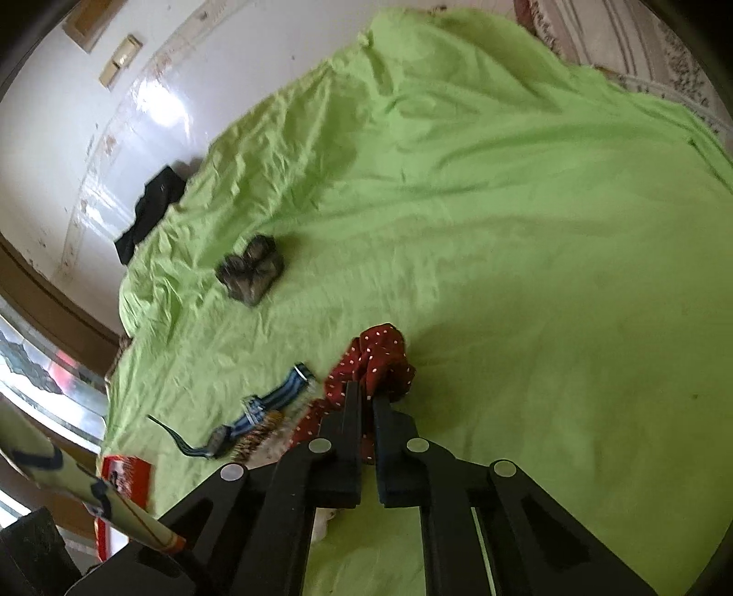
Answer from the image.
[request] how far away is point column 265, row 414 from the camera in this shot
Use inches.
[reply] 7.6
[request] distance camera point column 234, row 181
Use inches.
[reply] 14.8
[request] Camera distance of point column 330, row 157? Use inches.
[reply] 13.2
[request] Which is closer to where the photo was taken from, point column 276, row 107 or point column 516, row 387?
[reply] point column 516, row 387
